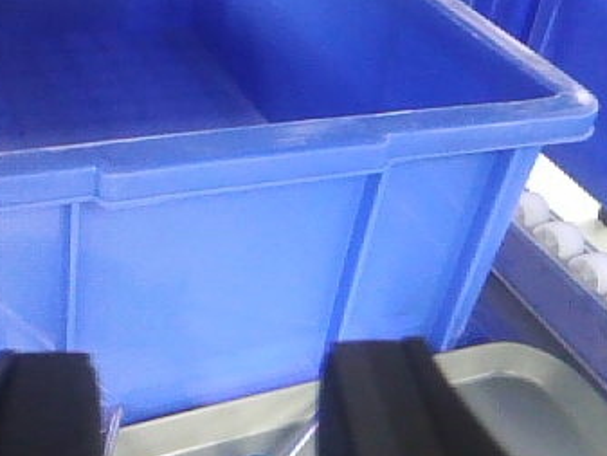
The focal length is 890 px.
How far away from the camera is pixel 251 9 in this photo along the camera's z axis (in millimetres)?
687

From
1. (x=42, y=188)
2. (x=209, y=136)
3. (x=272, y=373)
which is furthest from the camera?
(x=272, y=373)

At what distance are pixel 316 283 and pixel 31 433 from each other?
0.326 metres

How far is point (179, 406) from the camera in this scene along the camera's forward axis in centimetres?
43.0

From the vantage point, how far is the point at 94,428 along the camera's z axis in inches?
3.84

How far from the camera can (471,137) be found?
383mm

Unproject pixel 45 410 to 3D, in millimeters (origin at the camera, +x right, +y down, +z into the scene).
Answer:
(-28, 20, 97)

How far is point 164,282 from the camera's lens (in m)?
0.373

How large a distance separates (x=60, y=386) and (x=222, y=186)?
23.6cm

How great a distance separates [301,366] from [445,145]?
0.464 feet

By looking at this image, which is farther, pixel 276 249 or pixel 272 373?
pixel 272 373

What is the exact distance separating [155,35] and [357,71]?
286mm

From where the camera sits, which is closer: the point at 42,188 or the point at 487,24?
the point at 42,188

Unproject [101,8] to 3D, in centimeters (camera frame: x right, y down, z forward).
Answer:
(-17.7, -19.4, 76.2)

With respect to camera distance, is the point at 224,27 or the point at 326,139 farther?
the point at 224,27

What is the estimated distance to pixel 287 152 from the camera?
0.343 meters

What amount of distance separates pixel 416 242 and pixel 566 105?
0.091m

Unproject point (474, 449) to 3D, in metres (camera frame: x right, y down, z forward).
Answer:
(0.017, 0.022, 0.093)

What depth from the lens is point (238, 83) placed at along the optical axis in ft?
2.378

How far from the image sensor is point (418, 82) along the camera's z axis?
1.652 feet

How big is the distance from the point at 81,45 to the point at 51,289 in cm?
44.4

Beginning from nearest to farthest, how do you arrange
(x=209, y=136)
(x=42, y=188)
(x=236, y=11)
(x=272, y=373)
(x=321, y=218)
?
1. (x=42, y=188)
2. (x=209, y=136)
3. (x=321, y=218)
4. (x=272, y=373)
5. (x=236, y=11)

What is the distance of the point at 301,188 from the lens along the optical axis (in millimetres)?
371
